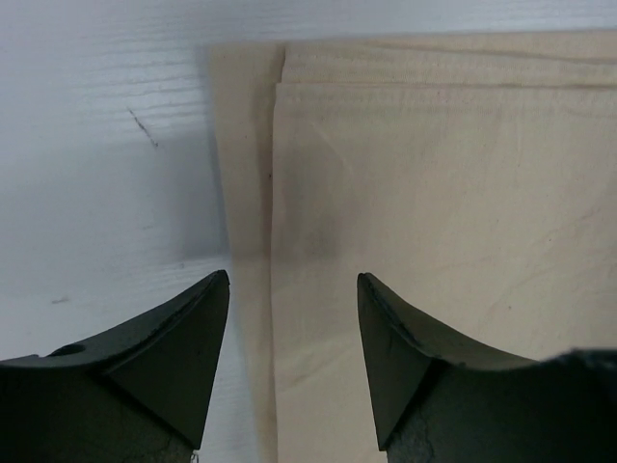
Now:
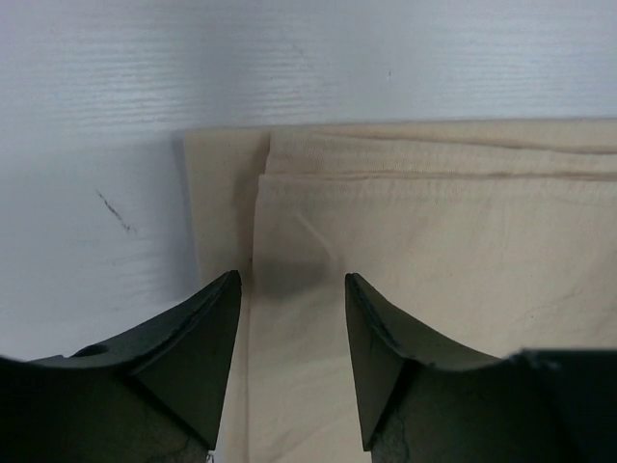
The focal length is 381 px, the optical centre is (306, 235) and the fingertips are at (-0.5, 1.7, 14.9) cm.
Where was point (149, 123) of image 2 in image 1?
[174, 39]
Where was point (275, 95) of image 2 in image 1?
[289, 11]
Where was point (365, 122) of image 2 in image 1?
[376, 36]
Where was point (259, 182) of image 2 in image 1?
[276, 90]
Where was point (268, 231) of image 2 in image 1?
[286, 139]
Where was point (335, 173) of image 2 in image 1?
[348, 82]
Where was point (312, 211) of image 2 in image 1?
[327, 120]
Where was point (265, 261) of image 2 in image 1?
[285, 170]
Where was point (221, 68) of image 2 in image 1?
out of view
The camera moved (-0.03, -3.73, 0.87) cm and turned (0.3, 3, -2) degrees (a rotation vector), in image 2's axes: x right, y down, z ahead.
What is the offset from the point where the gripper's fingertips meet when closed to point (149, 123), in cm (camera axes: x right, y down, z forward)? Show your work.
In image 1: (174, 39)
Lens distortion: small
Corrected for the turn = (174, 39) rotated by (-0.3, -3, 2) degrees = (159, 33)
Shift in y = 33 - 123 = -90 px
Pixels from centre = 33 - 235 = -202 px
Depth = (focal length × move down - pixels from centre × move ahead) / shift = (381 × (-3.73) - (-202) × 0.87) / (-90) = (-1421.13 - (-175.74)) / (-90) = -1245.39 / (-90) = 13.8 cm
Right of the camera = (x - centre x) × depth / focal length = (149 - 306) × 13.8 / 381 = -5.7 cm
Down from the camera = (y - centre y) × depth / focal length = (123 - 235) × 13.8 / 381 = -4.1 cm
From the fingertips = (right, down, depth) - fingertips = (-5.7, -4.1, 13.8) - (-0.5, 1.7, 14.9) = (-5.2, -5.8, -1.1) cm
Would closing now pinch that exact spot? no
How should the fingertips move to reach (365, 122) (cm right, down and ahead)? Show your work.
In image 1: (376, 36)
Lens distortion: small
Corrected for the turn = (376, 36) rotated by (-0.3, -3, 2) degrees = (362, 42)
Shift in y = 42 - 122 = -80 px
Pixels from centre = 42 - 235 = -193 px
Depth = (focal length × move down - pixels from centre × move ahead) / shift = (381 × (-3.73) - (-193) × 0.87) / (-80) = (-1421.13 - (-167.91)) / (-80) = -1253.22 / (-80) = 15.7 cm
Right of the camera = (x - centre x) × depth / focal length = (365 - 306) × 15.7 / 381 = 2.4 cm
Down from the camera = (y - centre y) × depth / focal length = (122 - 235) × 15.7 / 381 = -4.7 cm
From the fingertips = (right, down, depth) - fingertips = (2.4, -4.7, 15.7) - (-0.5, 1.7, 14.9) = (2.9, -6.4, 0.8) cm
Would closing now pinch that exact spot? no
